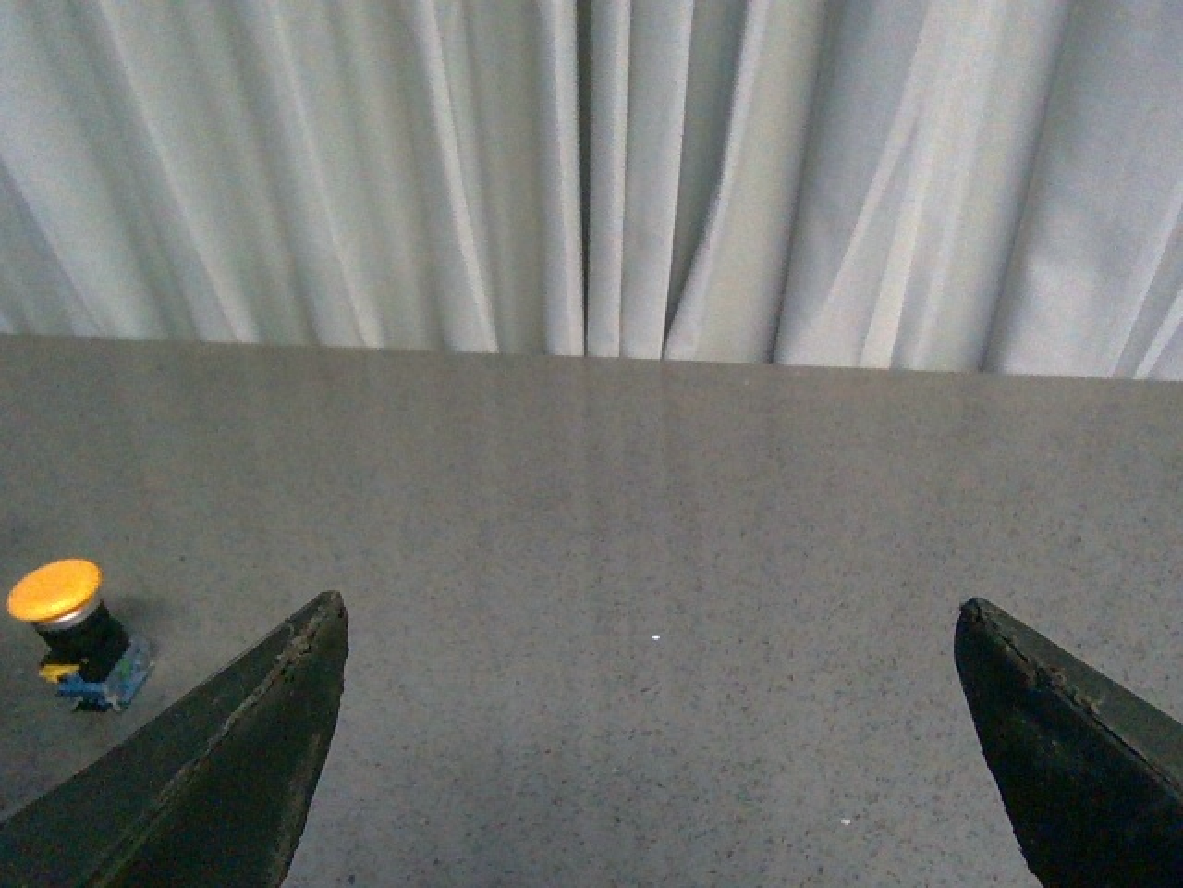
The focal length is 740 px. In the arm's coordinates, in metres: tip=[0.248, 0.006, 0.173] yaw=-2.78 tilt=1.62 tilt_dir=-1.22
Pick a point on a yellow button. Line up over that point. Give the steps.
Yellow button: pixel (60, 587)
Going straight down, the gripper lands: below the image
Offset right in the image ≈ -0.264 m
Offset up in the image ≈ 0.200 m
Image right, in the arm's axes = (cos(yaw), sin(yaw)) = (cos(-2.78), sin(-2.78)) = (-0.935, -0.354)
Image up, in the arm's axes = (-sin(yaw), cos(yaw)) = (0.354, -0.935)
Move = offset right × image right + offset up × image up = -0.264 × (-0.935, -0.354) + 0.200 × (0.354, -0.935) = (0.318, -0.094) m
New position = tip + move = (0.248, 0.006) + (0.318, -0.094) = (0.566, -0.088) m
Distance to move = √(0.318² + (-0.094)²) = 0.332 m
Lined up before the move (within 0.02 m)? 0.332 ≥ 0.02, so no
